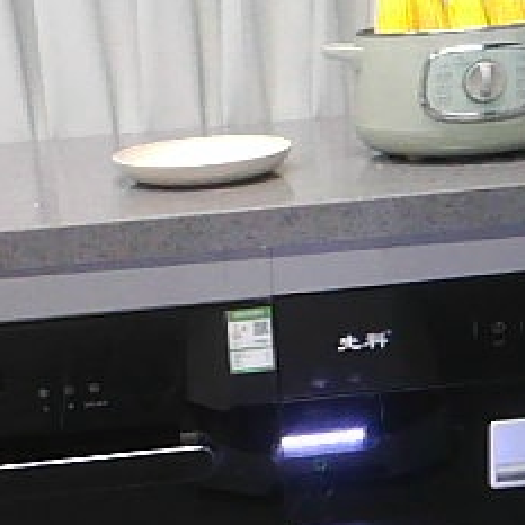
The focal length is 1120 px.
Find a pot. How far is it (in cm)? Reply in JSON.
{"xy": [483, 89], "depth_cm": 110.0}
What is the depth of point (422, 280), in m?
1.068
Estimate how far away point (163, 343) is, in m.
1.070
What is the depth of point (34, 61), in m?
1.595
